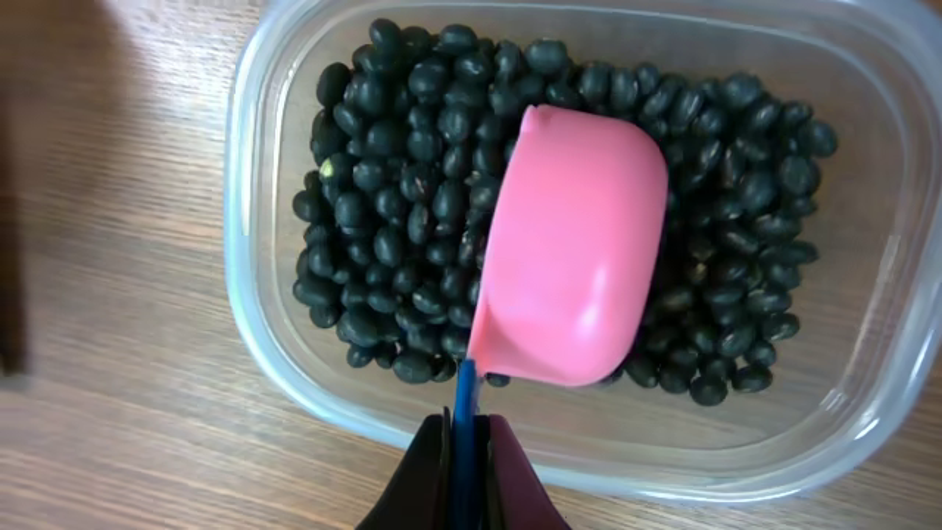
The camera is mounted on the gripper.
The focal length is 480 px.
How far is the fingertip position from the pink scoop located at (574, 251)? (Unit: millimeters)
48 millimeters
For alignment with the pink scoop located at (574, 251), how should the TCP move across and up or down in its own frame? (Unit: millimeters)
right 25 millimeters / up 28 millimeters
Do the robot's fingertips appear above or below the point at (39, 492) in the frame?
above
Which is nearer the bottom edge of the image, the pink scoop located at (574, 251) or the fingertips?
the fingertips
